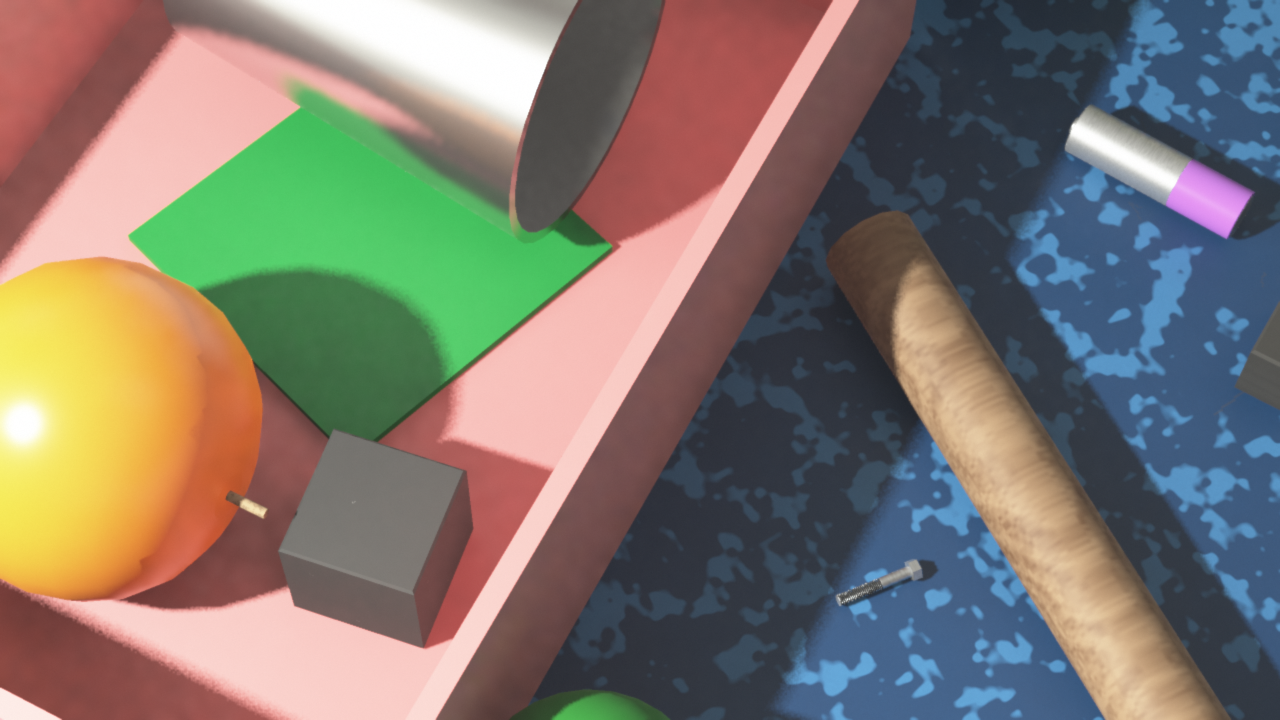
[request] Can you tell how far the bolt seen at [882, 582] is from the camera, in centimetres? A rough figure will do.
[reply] I'd estimate 61 cm.
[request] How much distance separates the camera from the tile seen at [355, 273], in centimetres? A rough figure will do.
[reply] Roughly 64 cm.
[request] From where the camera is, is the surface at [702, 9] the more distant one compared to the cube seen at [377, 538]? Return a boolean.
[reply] true
